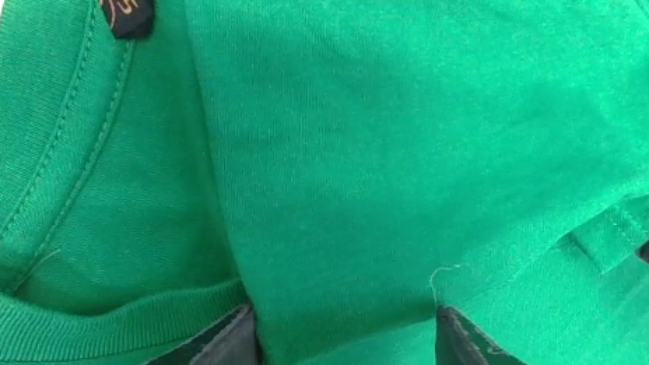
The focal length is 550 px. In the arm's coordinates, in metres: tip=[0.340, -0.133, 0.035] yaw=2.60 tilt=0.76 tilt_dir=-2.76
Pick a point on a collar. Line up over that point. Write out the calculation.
Collar: pixel (24, 263)
Spot straight below the gripper: (335, 304)
Error right in the picture ≈ -0.074 m
Error up in the picture ≈ 0.020 m
Picture right, in the arm's axes = (cos(yaw), sin(yaw)) = (cos(2.60), sin(2.60)) = (-0.857, 0.516)
Picture up, in the arm's axes = (-sin(yaw), cos(yaw)) = (-0.516, -0.857)
Move = error right × picture right + error up × picture up = -0.074 × (-0.857, 0.516) + 0.020 × (-0.516, -0.857) = (0.053, -0.055) m
Goal = tip + move = (0.340, -0.133) + (0.053, -0.055) = (0.393, -0.188) m
Length of the move = √(0.053² + (-0.055)²) = 0.076 m
Lined up before the move (within 0.02 m)? 0.076 ≥ 0.02, so no
